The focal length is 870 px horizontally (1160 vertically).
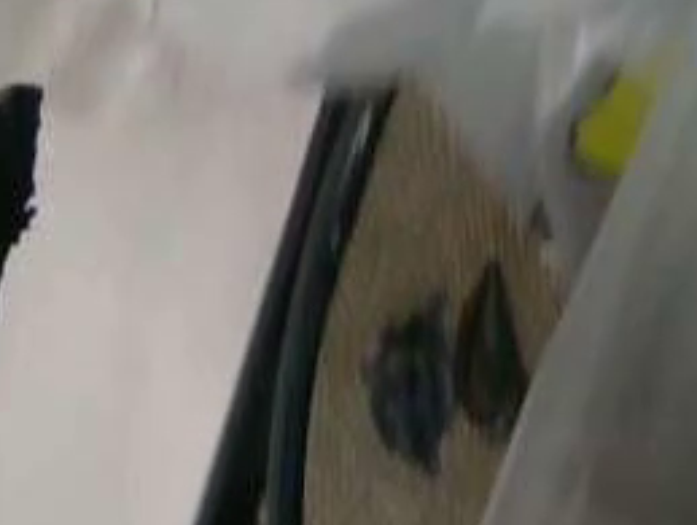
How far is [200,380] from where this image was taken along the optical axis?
1.620 ft

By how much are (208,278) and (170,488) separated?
0.308 feet

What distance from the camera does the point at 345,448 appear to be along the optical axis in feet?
1.779

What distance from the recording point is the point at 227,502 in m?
0.529

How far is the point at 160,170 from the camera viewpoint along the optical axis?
1.440 feet

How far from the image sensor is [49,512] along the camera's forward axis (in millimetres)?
448

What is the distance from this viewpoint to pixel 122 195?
42.6 cm

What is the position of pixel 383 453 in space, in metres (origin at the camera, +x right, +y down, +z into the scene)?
(0.020, 0.082, 0.524)

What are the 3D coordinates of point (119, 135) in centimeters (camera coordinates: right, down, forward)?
(-11.0, -4.6, 41.6)

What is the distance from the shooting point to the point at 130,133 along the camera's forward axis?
42.0cm

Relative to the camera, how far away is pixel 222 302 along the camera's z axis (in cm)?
49.0

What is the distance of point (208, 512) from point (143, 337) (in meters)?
0.104

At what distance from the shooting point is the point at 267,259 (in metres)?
0.509

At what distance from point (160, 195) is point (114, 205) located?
0.086ft

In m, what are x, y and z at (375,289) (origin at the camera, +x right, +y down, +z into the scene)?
(0.016, 0.011, 0.529)
